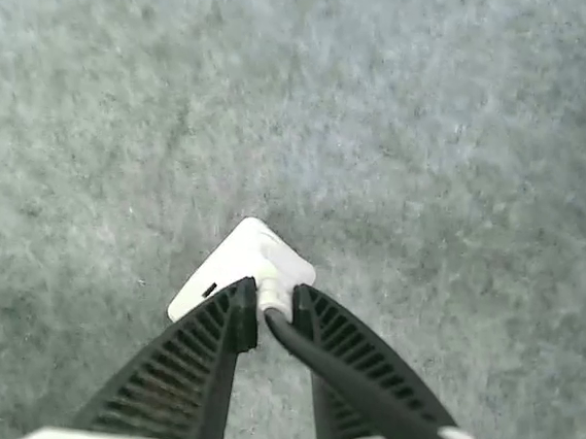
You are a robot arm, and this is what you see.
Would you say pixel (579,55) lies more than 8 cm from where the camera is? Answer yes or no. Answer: yes
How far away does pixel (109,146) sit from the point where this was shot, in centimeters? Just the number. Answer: 20.1
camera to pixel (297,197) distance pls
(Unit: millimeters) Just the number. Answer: 191
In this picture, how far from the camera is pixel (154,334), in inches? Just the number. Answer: 7.6
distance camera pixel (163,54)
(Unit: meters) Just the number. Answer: 0.202
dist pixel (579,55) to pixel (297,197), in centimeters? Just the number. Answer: 12.9
